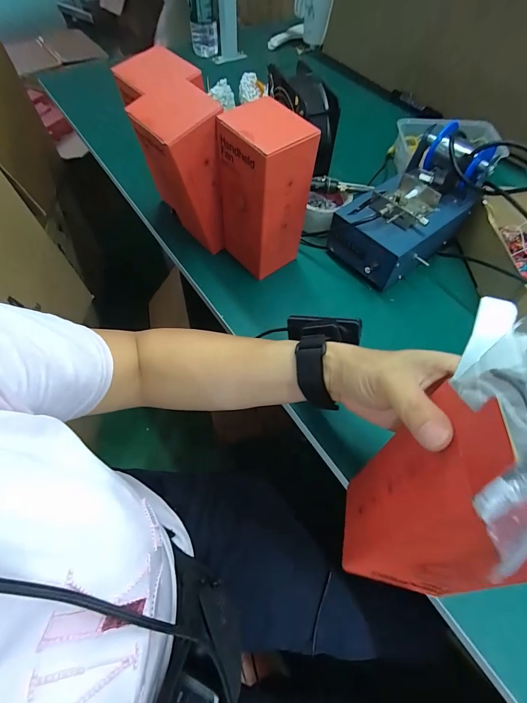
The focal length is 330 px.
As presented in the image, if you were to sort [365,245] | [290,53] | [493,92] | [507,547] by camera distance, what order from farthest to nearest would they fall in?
[290,53] → [493,92] → [365,245] → [507,547]

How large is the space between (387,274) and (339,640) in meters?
0.471

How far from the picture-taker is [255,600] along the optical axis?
0.401m

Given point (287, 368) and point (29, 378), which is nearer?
point (29, 378)

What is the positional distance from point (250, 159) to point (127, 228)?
3.707 ft

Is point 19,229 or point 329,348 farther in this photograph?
point 19,229

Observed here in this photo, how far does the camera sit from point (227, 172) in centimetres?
37.4

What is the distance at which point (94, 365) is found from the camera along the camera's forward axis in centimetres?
27.3

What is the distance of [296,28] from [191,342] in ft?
3.426

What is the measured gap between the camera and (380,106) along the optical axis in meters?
0.794

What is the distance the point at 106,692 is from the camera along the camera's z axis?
0.170 metres

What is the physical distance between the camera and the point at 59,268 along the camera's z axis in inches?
30.95

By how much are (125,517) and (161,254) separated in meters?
1.336

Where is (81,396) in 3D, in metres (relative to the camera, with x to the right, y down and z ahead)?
(-0.149, 0.037, 0.269)

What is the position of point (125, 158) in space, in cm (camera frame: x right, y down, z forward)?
(-68.4, -95.3, 162.3)

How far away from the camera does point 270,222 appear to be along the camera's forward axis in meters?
0.398

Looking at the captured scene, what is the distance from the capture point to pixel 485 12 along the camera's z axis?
678mm

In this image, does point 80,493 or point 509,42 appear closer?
point 80,493

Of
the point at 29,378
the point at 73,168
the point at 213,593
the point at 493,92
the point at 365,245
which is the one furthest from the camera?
the point at 73,168

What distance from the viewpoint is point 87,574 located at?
17.6 centimetres

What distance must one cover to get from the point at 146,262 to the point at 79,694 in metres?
1.426

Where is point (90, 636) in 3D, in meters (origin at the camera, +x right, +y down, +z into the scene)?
(-0.093, 0.153, 0.177)

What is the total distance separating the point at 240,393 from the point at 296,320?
91 millimetres
